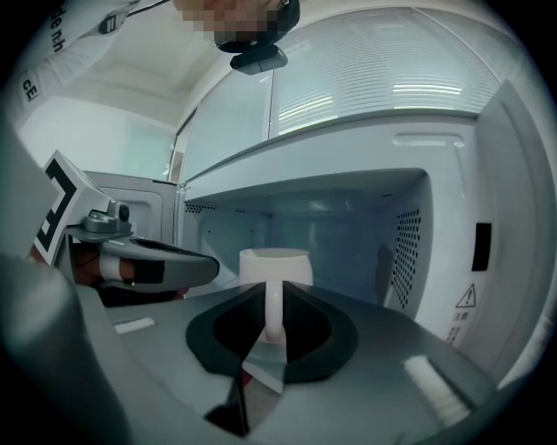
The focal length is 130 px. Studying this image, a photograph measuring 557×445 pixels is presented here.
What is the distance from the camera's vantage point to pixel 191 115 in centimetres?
144.9

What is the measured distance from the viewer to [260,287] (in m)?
0.097

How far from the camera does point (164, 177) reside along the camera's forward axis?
1.803 m

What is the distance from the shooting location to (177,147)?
1.793m

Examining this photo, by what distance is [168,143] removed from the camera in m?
1.759

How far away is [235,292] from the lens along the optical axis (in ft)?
0.264

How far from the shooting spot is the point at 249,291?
0.283 feet

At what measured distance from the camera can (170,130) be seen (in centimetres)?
172.7
